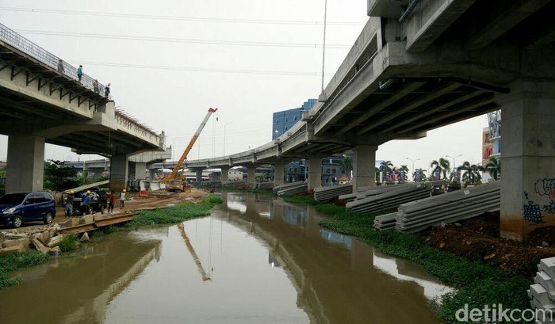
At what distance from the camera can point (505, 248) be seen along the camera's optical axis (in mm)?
12000

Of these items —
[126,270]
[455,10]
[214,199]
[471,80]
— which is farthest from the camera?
[214,199]

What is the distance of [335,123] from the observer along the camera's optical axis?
1304 inches

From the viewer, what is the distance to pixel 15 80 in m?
20.4

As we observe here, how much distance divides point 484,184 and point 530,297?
568 inches

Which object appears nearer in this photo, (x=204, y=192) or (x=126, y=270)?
(x=126, y=270)

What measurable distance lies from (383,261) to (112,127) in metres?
25.8

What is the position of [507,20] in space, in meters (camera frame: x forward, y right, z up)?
(11.07, 6.46, 3.96)

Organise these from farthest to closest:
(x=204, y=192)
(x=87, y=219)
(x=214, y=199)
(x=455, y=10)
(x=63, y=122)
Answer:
(x=204, y=192)
(x=214, y=199)
(x=63, y=122)
(x=87, y=219)
(x=455, y=10)

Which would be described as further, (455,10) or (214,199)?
(214,199)

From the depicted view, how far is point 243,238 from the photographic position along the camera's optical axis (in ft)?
66.8

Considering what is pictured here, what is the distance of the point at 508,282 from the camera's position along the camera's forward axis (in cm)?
910

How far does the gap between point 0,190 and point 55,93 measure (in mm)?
22519

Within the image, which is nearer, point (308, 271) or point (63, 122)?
point (308, 271)

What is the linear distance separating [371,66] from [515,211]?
8672 mm

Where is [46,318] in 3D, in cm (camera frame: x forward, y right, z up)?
(800, -468, -318)

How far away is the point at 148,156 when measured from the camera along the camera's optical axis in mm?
78500

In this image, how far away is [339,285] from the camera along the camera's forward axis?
1128cm

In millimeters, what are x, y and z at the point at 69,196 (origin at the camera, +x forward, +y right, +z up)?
(25250, -13315, -2181)

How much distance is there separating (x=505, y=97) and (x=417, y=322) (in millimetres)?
10452

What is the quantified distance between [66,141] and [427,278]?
46.8 meters

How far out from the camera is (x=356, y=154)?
39969 millimetres

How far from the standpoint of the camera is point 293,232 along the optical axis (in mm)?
22969
